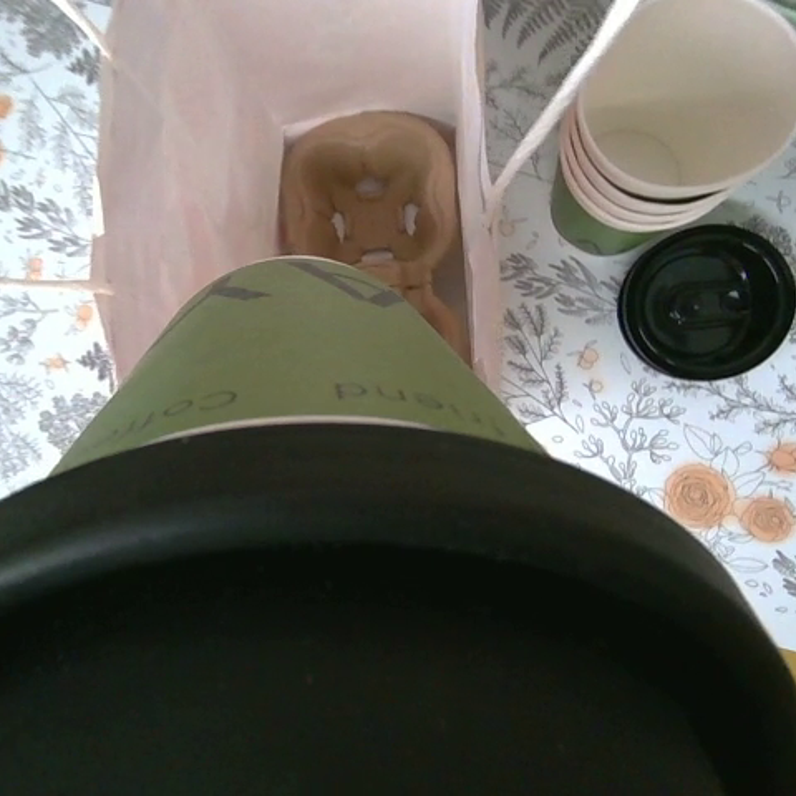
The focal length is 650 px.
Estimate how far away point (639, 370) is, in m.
0.410
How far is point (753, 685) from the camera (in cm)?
6.3
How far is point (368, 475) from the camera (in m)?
0.049
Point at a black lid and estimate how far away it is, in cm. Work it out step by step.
Location: (708, 297)
Opposite edges: (707, 226), (707, 380)
Apparent span = 380 - 226 = 154 px
Actual span ≈ 9.0 cm
Distance from the camera = focal length × actual span / apparent span = 650 × 9.0 / 154 = 38.0 cm
